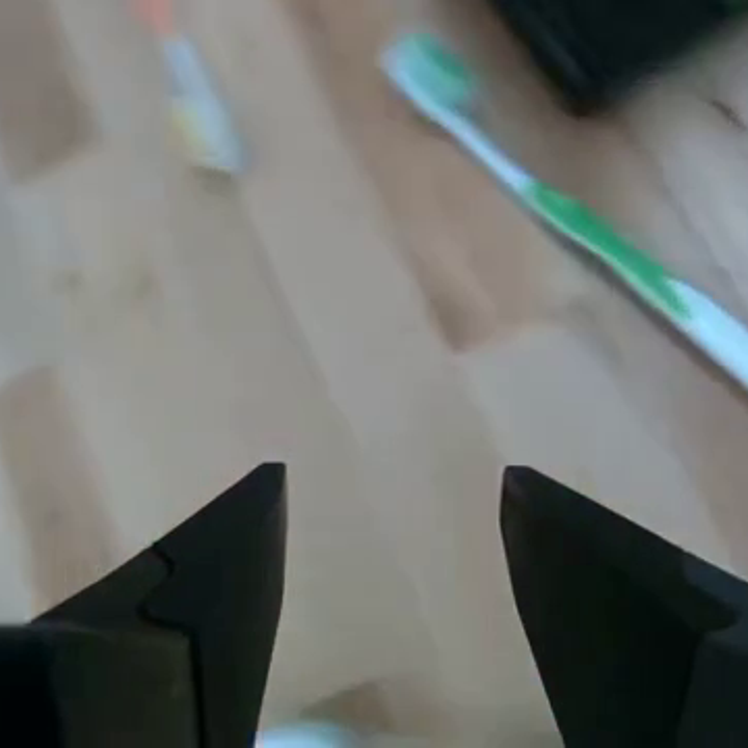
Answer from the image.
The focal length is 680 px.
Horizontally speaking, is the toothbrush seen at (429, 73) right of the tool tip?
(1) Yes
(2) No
(1)

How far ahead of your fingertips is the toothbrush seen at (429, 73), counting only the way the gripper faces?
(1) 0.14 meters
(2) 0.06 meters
(1)

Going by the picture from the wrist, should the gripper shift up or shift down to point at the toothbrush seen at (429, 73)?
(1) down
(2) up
(2)

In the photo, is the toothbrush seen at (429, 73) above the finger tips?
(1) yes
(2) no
(1)

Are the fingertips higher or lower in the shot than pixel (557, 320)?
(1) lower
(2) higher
(1)

